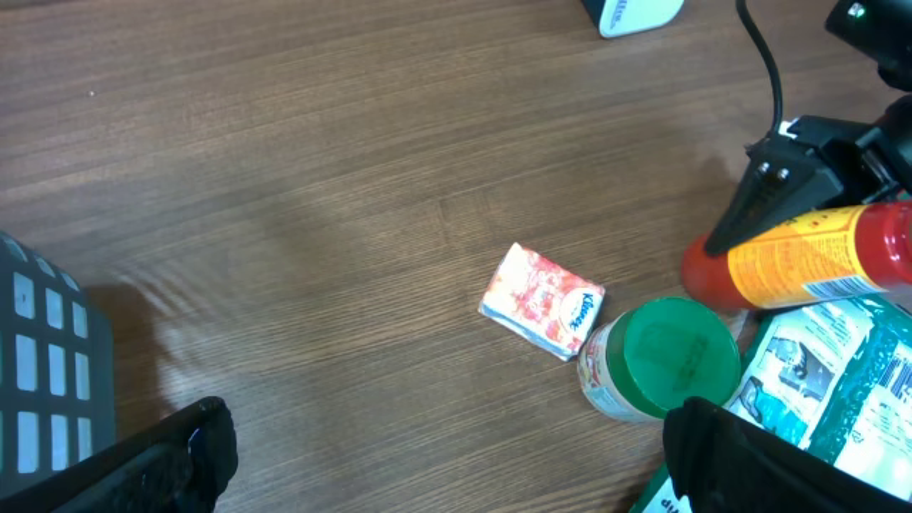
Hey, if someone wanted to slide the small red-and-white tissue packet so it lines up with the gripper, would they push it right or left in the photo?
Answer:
Left
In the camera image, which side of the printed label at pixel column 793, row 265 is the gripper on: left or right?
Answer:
Left
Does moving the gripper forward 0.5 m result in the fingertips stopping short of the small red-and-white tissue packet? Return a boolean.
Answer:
False
